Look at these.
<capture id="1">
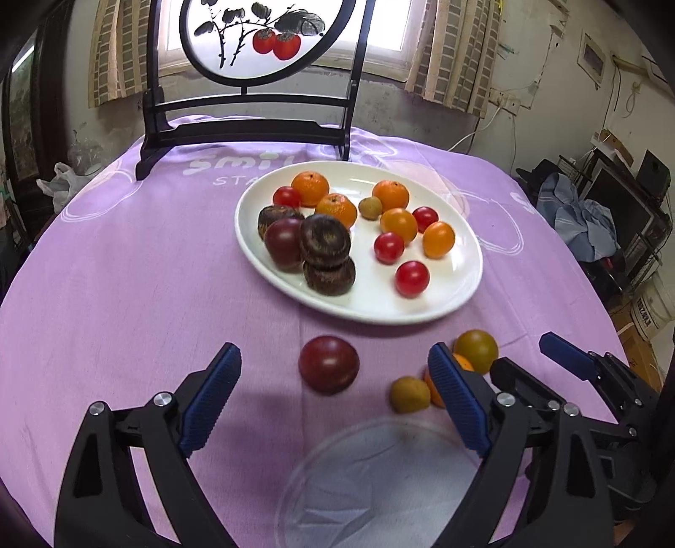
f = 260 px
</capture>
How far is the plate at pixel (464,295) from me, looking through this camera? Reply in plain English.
That's 19.3 centimeters.
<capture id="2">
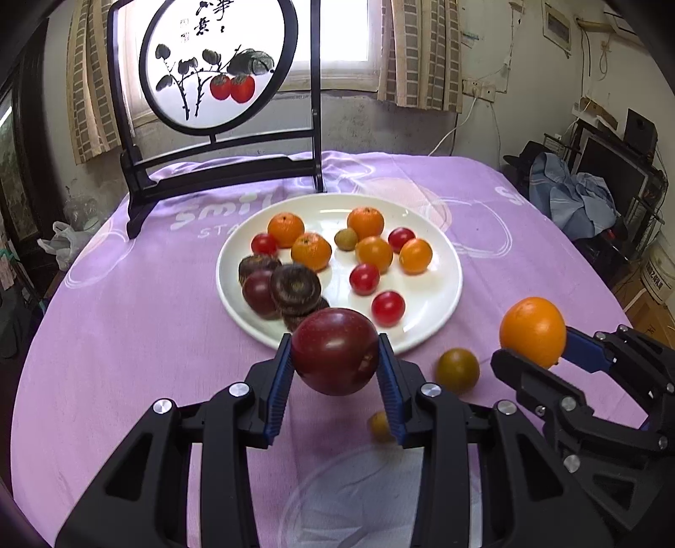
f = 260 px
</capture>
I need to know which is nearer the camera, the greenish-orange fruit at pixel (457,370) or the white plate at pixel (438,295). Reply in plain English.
The closer one is the greenish-orange fruit.
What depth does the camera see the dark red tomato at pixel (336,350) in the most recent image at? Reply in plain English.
Approximately 9.4 centimeters.
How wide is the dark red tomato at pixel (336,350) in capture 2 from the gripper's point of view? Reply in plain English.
That'd be about 3.6 centimeters.
